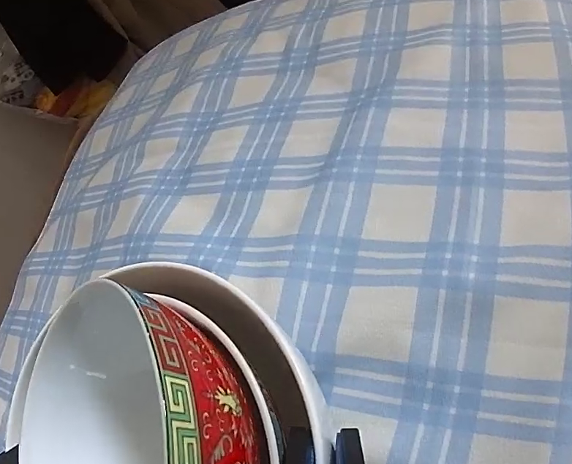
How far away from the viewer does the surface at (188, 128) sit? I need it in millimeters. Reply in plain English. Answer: The estimated depth of the surface at (188, 128) from the camera is 297 mm.
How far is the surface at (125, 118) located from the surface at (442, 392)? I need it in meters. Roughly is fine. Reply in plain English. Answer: In the real scene, the surface at (125, 118) and the surface at (442, 392) are separated by 0.34 m, point to point.
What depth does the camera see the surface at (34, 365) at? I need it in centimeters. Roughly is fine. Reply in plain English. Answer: Seen from the camera, the surface at (34, 365) lies at a depth of 15 cm.
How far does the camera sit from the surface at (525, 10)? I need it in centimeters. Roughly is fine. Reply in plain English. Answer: The z-distance from the camera to the surface at (525, 10) is 22 cm.
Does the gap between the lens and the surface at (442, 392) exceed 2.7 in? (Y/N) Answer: Y
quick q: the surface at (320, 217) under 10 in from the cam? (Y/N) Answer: Y
